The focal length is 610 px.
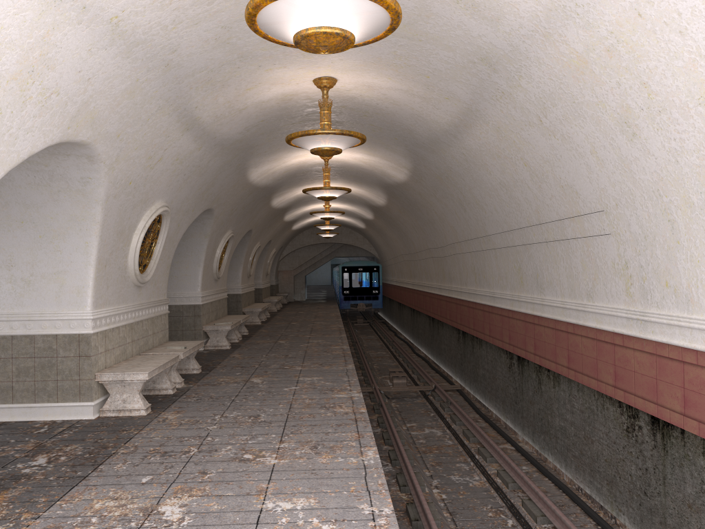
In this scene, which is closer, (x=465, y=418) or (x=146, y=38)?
(x=146, y=38)

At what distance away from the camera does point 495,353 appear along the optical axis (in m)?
11.0

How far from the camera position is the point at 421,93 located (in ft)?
24.4

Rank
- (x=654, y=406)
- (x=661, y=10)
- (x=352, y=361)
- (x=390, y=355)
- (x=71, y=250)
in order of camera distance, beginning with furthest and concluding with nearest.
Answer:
(x=390, y=355) > (x=352, y=361) > (x=71, y=250) > (x=654, y=406) > (x=661, y=10)

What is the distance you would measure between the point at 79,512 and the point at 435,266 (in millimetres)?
12586

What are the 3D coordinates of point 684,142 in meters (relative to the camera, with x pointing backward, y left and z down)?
(-4.34, -2.36, -0.86)

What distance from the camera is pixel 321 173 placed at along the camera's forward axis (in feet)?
48.5

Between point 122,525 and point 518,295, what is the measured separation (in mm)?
6673

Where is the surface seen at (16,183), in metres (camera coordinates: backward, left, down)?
(-6.37, 3.51, -0.84)

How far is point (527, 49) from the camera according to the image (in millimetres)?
5154

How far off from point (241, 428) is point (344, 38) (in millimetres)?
4200

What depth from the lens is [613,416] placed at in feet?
21.1

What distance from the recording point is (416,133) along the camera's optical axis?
9.27m

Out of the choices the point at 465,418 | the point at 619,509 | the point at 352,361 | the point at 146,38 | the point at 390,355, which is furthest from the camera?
the point at 390,355

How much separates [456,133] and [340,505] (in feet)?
17.8

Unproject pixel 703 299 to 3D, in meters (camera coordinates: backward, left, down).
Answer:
(-4.65, -2.67, 0.27)

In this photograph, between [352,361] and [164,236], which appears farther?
[352,361]

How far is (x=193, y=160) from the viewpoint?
8.59 m

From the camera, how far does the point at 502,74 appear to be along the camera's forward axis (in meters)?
5.83

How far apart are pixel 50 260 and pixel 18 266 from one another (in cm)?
37

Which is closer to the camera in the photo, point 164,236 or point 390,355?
point 164,236

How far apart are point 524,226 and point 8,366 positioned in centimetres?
662

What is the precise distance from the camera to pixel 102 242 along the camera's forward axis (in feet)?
23.0
